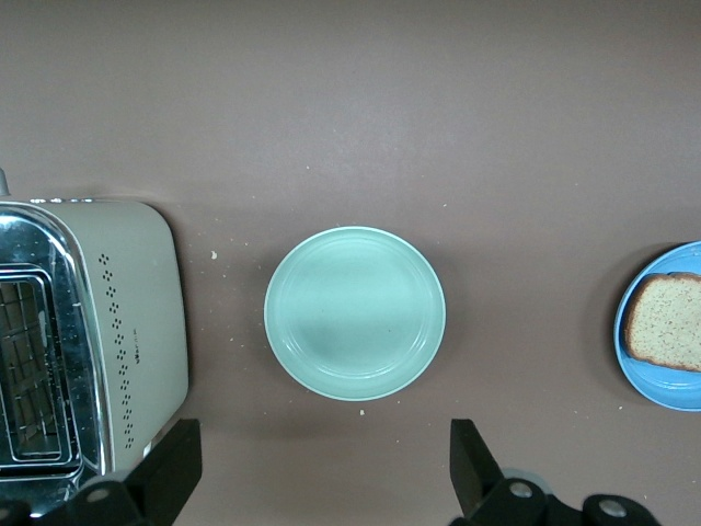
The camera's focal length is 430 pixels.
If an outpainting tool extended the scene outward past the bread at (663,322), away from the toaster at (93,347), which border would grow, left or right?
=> Right
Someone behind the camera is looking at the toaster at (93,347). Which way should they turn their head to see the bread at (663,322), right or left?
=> Right
